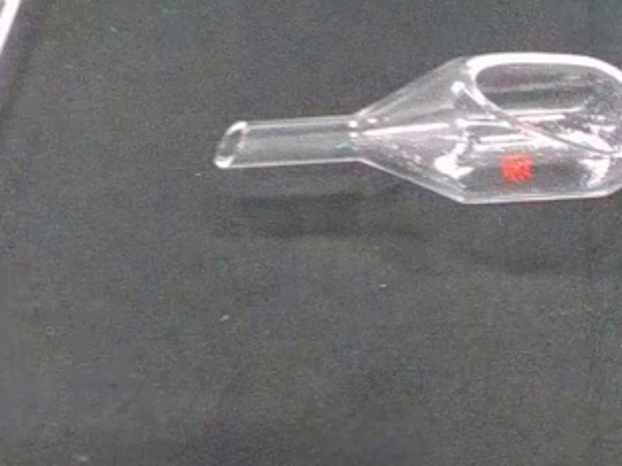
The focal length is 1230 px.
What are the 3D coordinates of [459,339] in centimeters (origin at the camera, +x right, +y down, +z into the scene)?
(3.4, 2.5, 28.6)

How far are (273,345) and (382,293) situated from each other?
0.097 feet

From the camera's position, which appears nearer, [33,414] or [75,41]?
[33,414]

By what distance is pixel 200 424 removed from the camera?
0.278 meters

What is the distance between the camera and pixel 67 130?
1.114 feet

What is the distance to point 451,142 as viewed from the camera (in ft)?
1.000

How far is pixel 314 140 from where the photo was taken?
313 millimetres

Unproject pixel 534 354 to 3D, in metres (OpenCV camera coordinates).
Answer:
(0.051, 0.028, 0.282)

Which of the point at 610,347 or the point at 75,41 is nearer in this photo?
the point at 610,347

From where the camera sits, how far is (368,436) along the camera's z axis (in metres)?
0.272

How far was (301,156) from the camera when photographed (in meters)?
0.315

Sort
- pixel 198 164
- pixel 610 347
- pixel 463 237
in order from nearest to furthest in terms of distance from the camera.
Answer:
1. pixel 610 347
2. pixel 463 237
3. pixel 198 164

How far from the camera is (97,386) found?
286 millimetres

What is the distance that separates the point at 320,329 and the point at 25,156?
101mm

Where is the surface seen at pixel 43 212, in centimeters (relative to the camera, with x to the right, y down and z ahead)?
(-7.0, -0.5, 32.1)

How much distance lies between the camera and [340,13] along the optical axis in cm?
36.0

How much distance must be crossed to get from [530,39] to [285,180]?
8.3 centimetres

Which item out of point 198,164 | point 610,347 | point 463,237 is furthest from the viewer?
point 198,164

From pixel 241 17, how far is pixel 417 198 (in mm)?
87

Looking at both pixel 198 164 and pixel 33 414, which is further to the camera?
pixel 198 164

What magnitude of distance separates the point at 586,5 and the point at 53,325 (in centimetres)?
17.4

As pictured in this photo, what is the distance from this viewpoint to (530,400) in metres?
0.274

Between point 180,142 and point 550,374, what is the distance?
11.9cm
